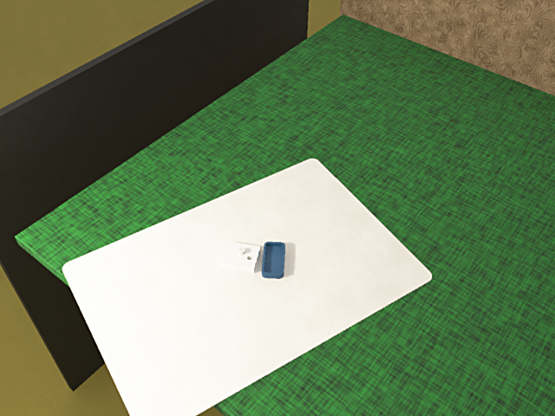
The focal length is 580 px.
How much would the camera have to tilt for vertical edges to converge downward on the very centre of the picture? 43 deg.
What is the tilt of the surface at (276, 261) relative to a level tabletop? 0 deg.
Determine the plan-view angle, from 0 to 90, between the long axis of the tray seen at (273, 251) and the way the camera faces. 3 deg.
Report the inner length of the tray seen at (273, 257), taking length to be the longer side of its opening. 0.068 m.
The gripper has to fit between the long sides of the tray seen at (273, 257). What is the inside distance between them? 0.032 m.
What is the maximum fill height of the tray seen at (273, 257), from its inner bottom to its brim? 0.008 m.
